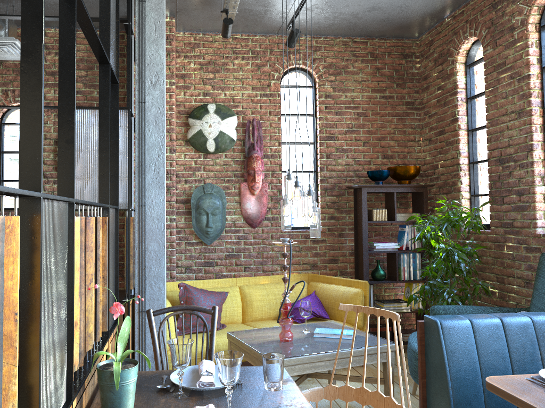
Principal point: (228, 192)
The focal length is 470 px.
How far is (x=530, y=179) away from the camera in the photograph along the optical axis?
140 inches

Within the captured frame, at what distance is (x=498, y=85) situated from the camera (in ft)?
12.8

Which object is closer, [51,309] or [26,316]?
[26,316]

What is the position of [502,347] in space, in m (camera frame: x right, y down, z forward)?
(1.40, 0.80, 2.39)

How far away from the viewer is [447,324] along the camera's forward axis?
2.41 m

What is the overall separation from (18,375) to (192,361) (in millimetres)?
2730

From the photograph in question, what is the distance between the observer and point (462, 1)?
14.1 ft

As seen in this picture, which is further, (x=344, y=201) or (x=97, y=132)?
(x=344, y=201)

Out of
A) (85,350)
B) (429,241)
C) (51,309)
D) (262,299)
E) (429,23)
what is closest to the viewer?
(51,309)

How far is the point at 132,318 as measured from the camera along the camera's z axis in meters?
3.28

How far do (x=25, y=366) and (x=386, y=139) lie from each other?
4.69 m

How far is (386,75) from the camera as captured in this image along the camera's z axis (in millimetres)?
5139

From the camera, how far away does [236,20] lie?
467 cm

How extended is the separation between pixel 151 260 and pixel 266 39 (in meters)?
2.89

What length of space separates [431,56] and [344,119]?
110cm

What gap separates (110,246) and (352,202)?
3.35m

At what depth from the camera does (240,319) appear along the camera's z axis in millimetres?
4407

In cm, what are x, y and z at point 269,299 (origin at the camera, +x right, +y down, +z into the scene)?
(40, 104, 451)

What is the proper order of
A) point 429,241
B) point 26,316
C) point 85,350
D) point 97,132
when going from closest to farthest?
point 26,316, point 85,350, point 97,132, point 429,241

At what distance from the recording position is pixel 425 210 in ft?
15.6

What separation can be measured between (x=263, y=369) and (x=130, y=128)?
2.10m

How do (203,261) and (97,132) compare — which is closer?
(97,132)

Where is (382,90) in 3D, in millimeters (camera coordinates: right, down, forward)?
(1686, -1116, 5128)
